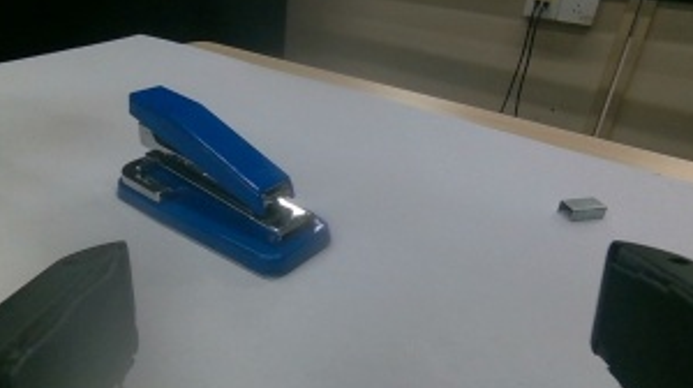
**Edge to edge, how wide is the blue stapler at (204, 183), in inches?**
Approximately 2.2 inches

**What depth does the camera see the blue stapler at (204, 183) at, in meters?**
Approximately 0.274 meters

